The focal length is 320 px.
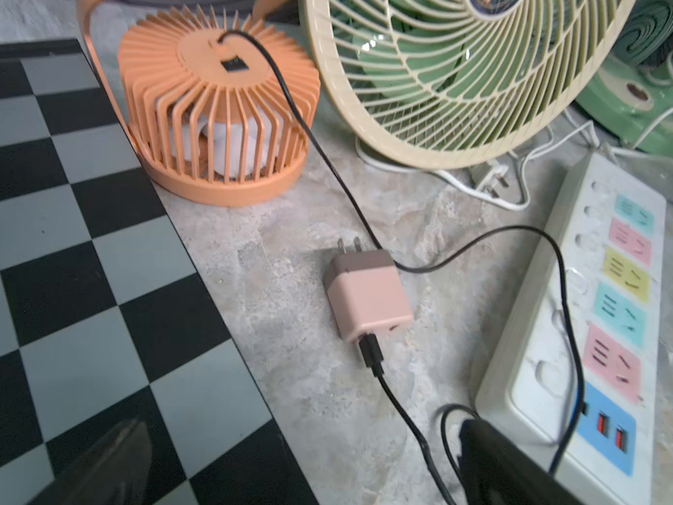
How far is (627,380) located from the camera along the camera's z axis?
0.206 meters

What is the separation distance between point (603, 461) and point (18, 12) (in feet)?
1.681

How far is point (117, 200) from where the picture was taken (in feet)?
0.500

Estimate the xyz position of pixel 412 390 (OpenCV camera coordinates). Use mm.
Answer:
(42, 74, 191)

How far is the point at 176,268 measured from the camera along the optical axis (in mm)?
144

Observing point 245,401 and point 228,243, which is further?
point 228,243

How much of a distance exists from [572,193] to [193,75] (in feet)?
1.047

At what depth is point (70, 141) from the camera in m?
0.161

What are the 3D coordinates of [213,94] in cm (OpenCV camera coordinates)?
(-7.2, -8.6, 18.1)

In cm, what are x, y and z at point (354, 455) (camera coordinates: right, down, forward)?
(0.8, 9.5, 16.3)

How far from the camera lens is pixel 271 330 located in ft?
0.595

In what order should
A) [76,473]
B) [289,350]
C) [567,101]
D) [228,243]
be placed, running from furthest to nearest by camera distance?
1. [567,101]
2. [228,243]
3. [289,350]
4. [76,473]

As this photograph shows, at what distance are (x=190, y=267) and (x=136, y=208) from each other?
1.66 inches

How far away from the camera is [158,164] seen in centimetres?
19.2

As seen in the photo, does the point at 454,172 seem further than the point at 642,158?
No

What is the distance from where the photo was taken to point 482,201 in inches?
11.82

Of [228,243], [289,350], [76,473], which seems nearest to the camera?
[76,473]

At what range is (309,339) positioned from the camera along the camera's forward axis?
0.186 meters

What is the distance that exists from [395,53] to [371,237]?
118mm

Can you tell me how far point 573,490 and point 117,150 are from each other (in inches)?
11.51

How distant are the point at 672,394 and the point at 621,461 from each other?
11.8 cm

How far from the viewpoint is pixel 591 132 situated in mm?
378

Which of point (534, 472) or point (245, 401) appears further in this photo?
point (245, 401)
